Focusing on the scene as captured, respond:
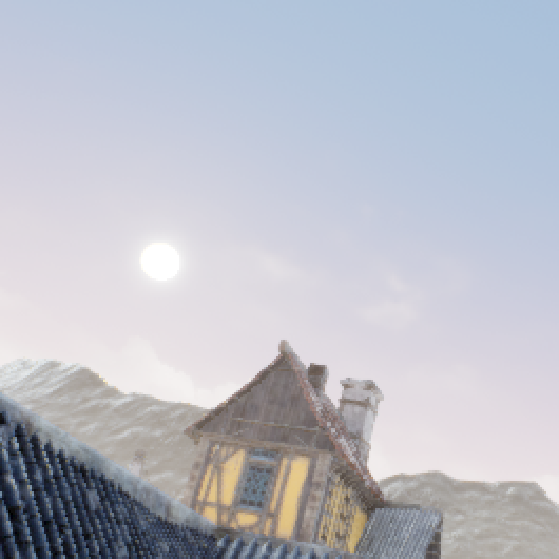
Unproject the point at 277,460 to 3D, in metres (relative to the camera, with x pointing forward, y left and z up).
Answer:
(19.09, -0.01, -5.36)

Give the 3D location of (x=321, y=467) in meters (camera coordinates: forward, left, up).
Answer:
(18.55, -1.24, -5.43)

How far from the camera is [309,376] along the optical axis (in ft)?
71.9

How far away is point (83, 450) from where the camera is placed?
5345 millimetres

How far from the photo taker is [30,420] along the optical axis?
4.67 meters

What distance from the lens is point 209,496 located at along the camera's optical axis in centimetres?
1919

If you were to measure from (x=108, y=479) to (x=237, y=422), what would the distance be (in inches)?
581

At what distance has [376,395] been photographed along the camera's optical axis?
88.8 feet

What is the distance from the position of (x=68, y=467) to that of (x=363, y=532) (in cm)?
1935

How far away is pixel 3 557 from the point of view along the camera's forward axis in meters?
3.52

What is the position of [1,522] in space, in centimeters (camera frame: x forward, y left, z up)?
(364, 141, -130)

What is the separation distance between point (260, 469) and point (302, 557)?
1091cm

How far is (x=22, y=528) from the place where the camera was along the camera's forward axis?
3.81m

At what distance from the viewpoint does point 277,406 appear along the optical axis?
792 inches

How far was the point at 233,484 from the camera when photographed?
19.2 m

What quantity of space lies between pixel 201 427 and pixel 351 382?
8253 mm
